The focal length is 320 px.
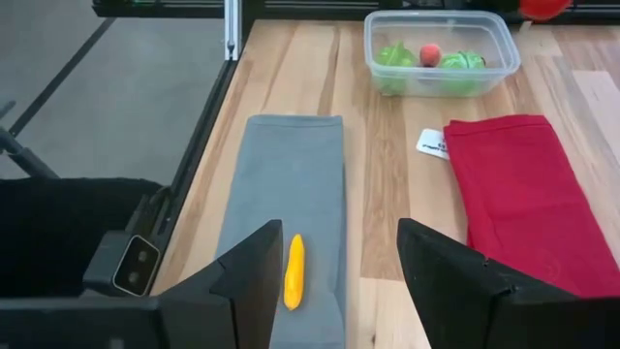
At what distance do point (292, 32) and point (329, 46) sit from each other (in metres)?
0.070

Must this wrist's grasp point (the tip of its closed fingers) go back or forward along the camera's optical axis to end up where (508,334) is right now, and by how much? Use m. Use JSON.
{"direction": "back", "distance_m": 0.054}

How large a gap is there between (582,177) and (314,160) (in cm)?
27.8

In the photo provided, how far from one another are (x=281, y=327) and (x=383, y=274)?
9.8 cm

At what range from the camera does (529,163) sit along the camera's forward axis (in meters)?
0.321

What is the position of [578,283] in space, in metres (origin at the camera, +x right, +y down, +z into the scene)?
(0.222, 0.089, 0.258)

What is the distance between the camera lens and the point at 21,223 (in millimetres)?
545

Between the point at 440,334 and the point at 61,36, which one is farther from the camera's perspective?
the point at 61,36

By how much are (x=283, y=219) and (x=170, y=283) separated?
11.6 centimetres

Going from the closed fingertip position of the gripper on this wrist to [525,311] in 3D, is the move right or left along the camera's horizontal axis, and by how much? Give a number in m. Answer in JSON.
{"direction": "right", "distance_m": 0.025}

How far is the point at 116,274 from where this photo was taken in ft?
0.772

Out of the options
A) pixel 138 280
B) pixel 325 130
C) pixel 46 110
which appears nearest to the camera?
pixel 138 280

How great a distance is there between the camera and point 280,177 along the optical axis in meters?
0.331

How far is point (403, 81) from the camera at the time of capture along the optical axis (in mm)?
376

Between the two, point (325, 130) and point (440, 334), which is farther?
point (325, 130)

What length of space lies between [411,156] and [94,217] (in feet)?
1.790

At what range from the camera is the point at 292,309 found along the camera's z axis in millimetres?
255

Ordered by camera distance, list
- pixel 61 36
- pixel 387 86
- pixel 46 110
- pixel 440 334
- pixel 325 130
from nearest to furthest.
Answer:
pixel 440 334
pixel 325 130
pixel 387 86
pixel 46 110
pixel 61 36

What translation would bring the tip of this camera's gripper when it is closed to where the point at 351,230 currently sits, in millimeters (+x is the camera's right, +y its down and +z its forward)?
(28, 34, 194)

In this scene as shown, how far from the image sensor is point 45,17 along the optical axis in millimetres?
2172

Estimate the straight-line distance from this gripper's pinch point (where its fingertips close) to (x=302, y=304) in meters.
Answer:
0.173

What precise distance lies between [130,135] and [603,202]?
169.0 cm

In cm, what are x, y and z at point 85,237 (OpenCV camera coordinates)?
(-38.1, 10.5, 52.6)

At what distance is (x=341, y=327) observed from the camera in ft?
0.805

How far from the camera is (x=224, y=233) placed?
29.9 cm

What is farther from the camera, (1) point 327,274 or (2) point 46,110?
(2) point 46,110

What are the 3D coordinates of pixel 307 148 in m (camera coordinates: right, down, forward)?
(-0.004, -0.029, 0.344)
